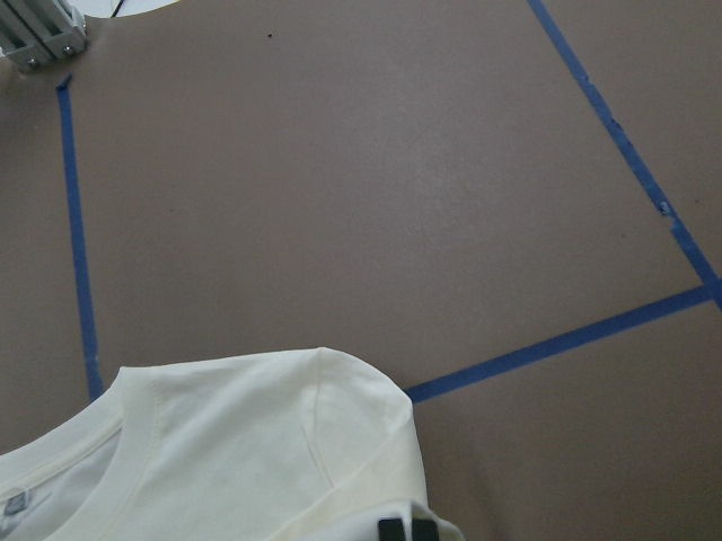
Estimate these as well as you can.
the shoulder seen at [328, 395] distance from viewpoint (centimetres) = 32.0
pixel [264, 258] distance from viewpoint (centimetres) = 36.5
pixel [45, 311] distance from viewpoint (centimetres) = 37.0
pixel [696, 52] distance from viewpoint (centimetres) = 38.6
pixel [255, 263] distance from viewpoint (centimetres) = 36.5
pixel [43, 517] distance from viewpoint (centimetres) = 31.3
